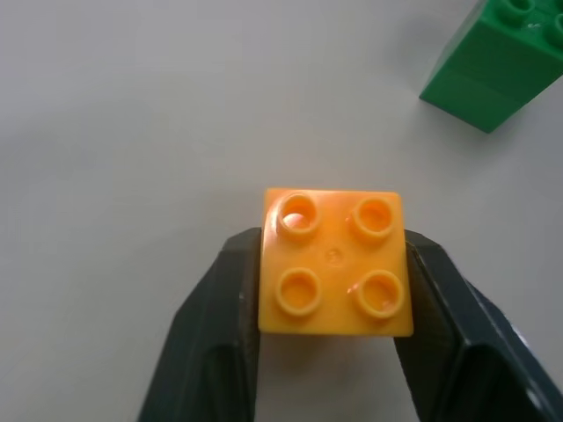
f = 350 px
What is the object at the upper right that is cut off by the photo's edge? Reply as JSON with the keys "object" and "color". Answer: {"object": "toy building block", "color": "green"}
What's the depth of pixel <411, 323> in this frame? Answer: ~0.074 m
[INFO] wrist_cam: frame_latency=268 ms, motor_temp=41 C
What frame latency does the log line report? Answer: 268 ms
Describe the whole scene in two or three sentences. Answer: A gripper with two dark fingers reaches in from the bottom of the view, with an orange toy block between its fingers. The block has four round hollow studs on top. A green block sits on the plain pale grey surface toward the upper right, partly cut off by the edge of the photo.
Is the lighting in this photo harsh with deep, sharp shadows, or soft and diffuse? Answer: Soft and diffuse
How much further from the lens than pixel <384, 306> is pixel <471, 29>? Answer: ~0.029 m
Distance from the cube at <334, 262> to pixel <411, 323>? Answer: ~0.021 m
